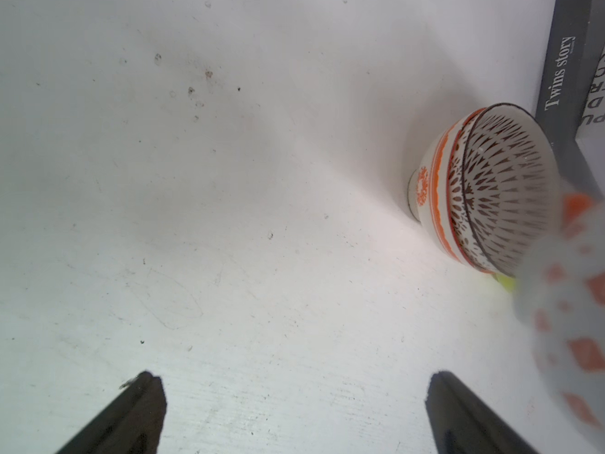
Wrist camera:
Along the camera's viewing axis, the spot at (83, 343) is 15.2 centimeters out.
The spot at (598, 3) sits 37.5 centimeters from the camera.
The z-distance from the camera to the spot at (343, 213) is 22.9 centimeters.
